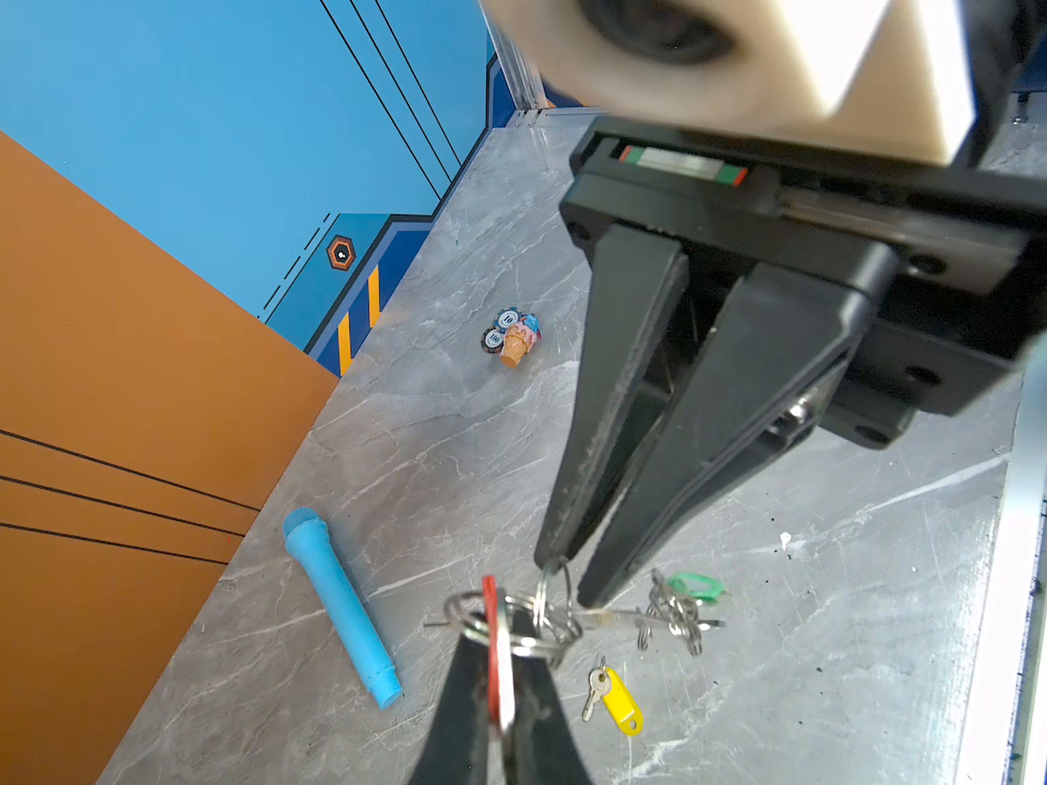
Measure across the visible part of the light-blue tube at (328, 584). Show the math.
Actual size: about 23.0 cm
Edges: (293, 511), (388, 706)
Apparent size = sqrt((388 - 293)^2 + (706 - 511)^2) = 217 px
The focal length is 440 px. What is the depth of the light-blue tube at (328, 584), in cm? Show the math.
Depth = focal length * actual size / apparent size = 440 * 23.0 / 217 = 46.6 cm
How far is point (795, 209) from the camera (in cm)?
9.0
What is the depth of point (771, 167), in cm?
9.3
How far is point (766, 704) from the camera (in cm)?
33.5
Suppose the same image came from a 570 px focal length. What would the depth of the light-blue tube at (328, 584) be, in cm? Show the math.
Depth = focal length * actual size / apparent size = 570 * 23.0 / 217 = 60.4 cm
